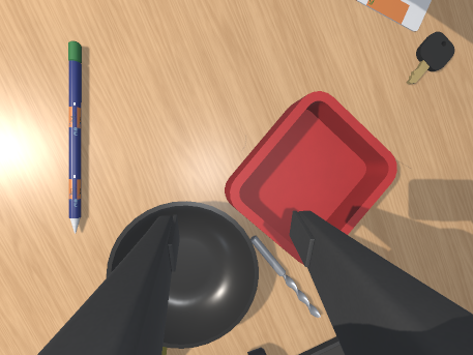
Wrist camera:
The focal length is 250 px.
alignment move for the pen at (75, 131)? left 0.10 m, up 0.01 m
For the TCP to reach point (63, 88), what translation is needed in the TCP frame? left 0.11 m, up 0.04 m, forward 0.11 m
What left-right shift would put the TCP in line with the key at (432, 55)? right 0.17 m
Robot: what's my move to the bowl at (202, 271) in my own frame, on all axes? left 0.01 m, down 0.09 m, forward 0.06 m
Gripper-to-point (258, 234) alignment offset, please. right 0.03 m, down 0.06 m
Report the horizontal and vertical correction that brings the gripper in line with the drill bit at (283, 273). right 0.05 m, down 0.09 m
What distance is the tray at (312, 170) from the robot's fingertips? approx. 0.12 m
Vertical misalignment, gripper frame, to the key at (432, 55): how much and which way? up 0.06 m
